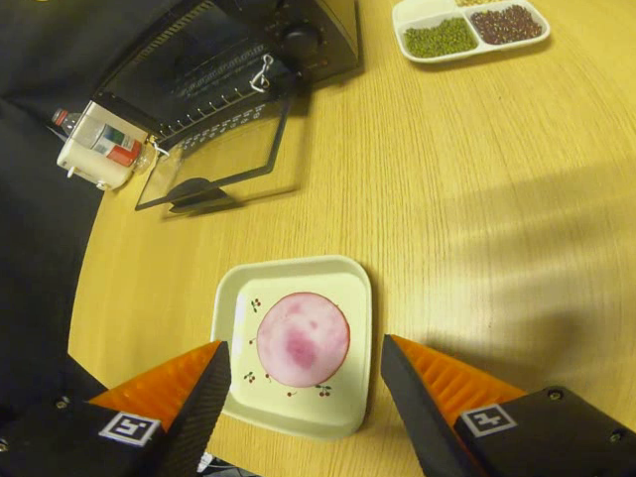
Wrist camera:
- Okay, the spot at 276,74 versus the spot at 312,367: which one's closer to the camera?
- The spot at 312,367.
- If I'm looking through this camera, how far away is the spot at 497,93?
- ~19.9 centimeters.
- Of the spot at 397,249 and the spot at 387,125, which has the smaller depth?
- The spot at 397,249.
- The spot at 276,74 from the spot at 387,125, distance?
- ~13.5 centimeters.
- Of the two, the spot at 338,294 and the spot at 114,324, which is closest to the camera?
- The spot at 338,294.
